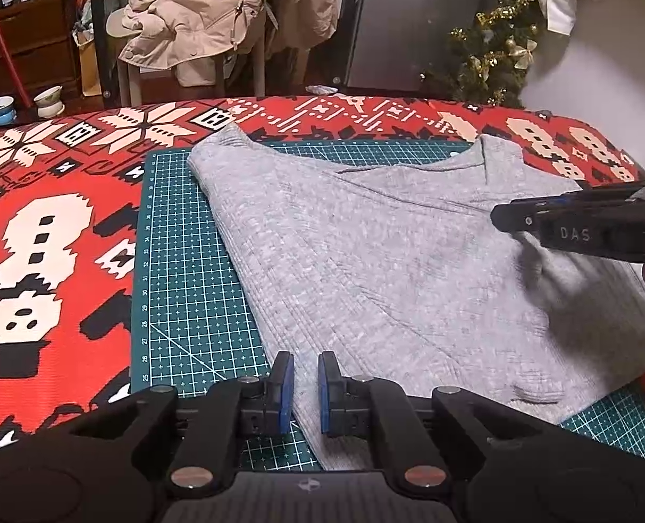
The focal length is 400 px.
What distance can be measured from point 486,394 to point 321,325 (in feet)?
0.29

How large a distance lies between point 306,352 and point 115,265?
0.12m

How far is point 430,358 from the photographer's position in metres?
0.18

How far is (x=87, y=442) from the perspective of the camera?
0.06 m

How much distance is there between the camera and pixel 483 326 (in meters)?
0.20

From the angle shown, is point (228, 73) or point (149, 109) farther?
point (228, 73)

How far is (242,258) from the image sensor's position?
0.21m

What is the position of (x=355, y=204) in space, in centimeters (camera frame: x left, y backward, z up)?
(-2.1, -24.8, 3.6)

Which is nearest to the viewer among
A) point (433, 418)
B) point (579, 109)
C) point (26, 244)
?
point (433, 418)

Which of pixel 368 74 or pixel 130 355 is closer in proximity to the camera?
pixel 130 355

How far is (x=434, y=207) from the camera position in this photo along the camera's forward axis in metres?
0.26

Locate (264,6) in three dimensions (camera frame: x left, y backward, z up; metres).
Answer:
(0.129, -0.771, 0.594)

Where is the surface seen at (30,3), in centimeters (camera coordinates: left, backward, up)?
(108.2, -92.8, 98.3)

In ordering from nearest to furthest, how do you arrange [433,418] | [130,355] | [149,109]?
[433,418] < [130,355] < [149,109]

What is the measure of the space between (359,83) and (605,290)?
1.46 m

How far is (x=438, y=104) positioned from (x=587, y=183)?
0.635ft

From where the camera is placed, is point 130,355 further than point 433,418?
Yes

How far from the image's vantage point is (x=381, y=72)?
4.827ft

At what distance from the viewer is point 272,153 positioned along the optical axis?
0.27 m

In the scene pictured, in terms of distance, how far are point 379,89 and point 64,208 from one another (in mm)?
1528

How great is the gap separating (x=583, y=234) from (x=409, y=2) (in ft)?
4.82

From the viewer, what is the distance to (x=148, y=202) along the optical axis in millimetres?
242

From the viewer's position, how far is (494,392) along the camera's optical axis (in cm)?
17.6
